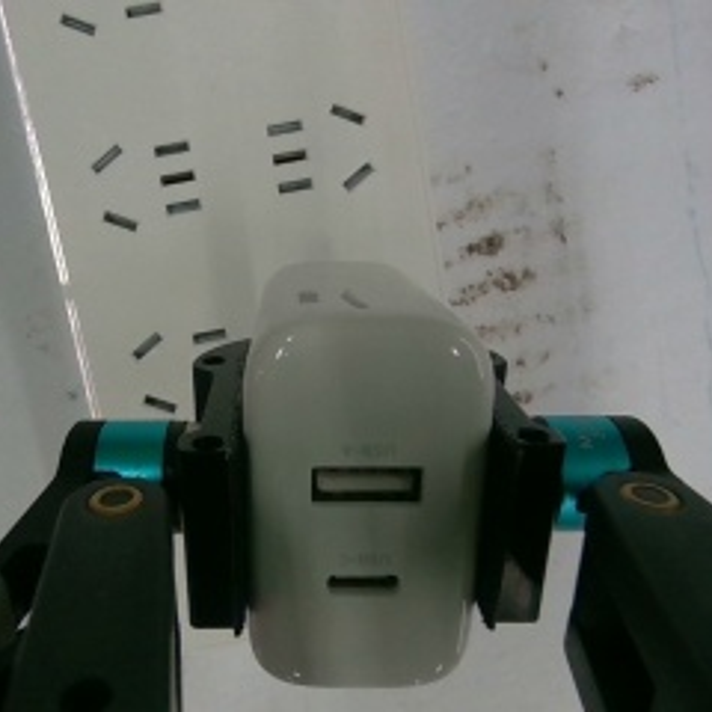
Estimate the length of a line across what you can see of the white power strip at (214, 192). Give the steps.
True span ≈ 8.4 cm
Edges: (49, 217), (421, 161)
Span in pixels = √((421 - 49)² + (217 - 161)²) = 376 px
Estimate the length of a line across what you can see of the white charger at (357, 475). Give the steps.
True span ≈ 2.8 cm
Edges: (251, 469), (479, 482)
Span in pixels = √((479 - 251)² + (482 - 469)²) = 228 px
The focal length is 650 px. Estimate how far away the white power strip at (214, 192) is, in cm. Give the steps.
Distance = focal length × true span / span in pixels = 650 × 8.4 / 376 = 14.5 cm
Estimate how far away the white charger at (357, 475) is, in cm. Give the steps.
Distance = focal length × true span / span in pixels = 650 × 2.8 / 228 = 8.0 cm
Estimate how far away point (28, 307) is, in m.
0.17
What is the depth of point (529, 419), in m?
0.08
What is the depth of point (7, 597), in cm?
6.7
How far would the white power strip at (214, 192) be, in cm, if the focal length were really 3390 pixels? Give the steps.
Distance = focal length × true span / span in pixels = 3390 × 8.4 / 376 = 75.7 cm
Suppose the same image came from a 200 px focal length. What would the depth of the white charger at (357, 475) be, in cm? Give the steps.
Distance = focal length × true span / span in pixels = 200 × 2.8 / 228 = 2.5 cm
